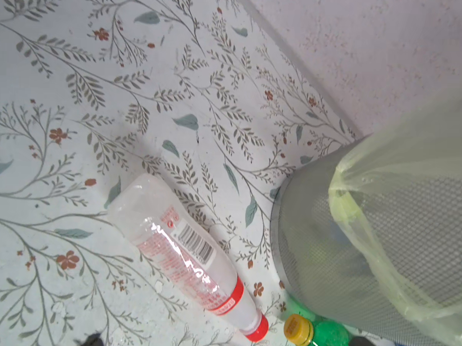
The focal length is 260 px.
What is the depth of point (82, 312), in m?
0.222
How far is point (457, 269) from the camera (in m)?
0.155
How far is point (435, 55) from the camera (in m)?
0.362
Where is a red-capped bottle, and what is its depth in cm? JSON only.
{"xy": [190, 255], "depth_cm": 21.8}
